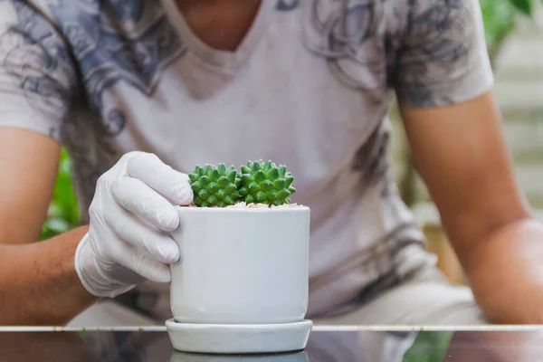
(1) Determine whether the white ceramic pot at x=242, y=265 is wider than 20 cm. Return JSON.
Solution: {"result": false}
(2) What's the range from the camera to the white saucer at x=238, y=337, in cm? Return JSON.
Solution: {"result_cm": 95.2}
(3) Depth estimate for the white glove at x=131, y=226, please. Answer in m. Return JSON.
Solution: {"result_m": 1.047}
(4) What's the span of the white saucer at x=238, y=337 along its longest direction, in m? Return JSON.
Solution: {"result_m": 0.098}
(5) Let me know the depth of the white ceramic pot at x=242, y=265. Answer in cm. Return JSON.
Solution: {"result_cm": 94.9}
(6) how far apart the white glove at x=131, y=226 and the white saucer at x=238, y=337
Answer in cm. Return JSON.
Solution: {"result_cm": 14.7}
